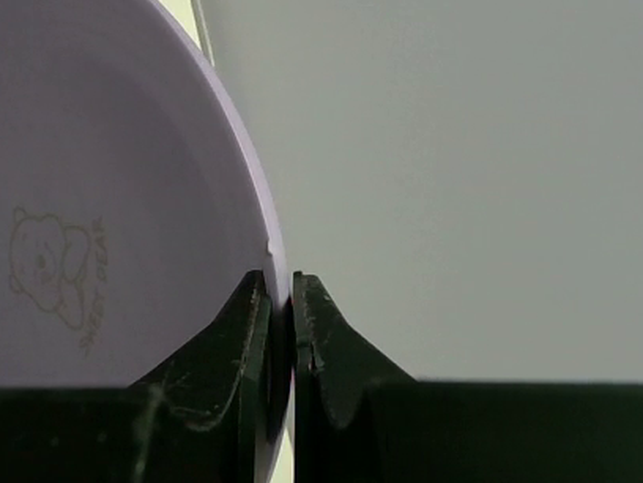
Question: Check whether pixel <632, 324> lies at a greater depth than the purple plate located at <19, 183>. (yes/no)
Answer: Yes

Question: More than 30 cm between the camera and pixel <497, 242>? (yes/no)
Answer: Yes

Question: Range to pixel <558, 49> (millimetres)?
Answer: 619 mm

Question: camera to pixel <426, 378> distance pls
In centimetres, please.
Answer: 72.0 cm

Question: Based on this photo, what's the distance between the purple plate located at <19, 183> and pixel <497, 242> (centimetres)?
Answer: 55.6 cm

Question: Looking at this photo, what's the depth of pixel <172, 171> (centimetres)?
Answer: 16.1 cm

